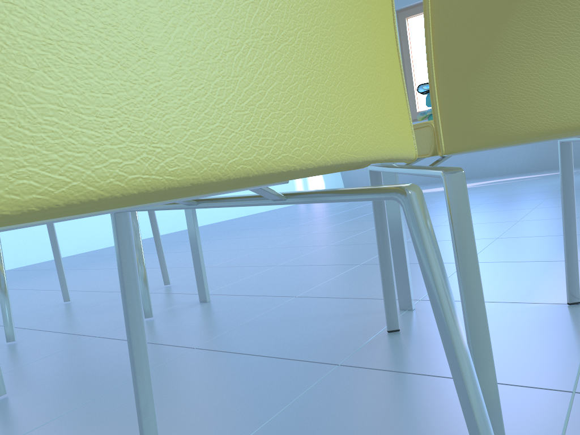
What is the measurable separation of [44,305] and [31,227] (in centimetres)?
170

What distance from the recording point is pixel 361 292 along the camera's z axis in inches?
52.1

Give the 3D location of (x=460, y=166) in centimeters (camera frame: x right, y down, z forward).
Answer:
(185, -56, 546)

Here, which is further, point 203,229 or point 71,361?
point 203,229

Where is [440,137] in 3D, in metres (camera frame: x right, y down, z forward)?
(0.16, -0.09, 0.55)

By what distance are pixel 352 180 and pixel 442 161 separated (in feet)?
18.4

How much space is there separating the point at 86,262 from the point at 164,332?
1929mm

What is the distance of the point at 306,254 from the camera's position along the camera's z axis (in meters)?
2.07

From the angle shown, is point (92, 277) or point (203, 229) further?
point (203, 229)

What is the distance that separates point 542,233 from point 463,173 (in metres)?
1.41

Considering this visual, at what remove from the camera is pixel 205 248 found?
9.01 feet

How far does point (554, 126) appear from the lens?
20.9 inches

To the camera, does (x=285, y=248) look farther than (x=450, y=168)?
Yes

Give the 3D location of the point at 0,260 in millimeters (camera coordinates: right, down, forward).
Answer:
(-762, 114, 1323)

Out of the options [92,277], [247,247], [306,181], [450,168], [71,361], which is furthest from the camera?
[306,181]

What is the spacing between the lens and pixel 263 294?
1.47 metres

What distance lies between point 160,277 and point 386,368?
4.57 feet

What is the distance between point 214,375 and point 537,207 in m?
2.10

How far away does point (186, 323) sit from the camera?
1.27 m

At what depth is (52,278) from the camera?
2.45m

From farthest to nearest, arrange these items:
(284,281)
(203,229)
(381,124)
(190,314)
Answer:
(203,229) → (284,281) → (190,314) → (381,124)

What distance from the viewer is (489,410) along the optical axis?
531 millimetres

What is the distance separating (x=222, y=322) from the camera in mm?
1236
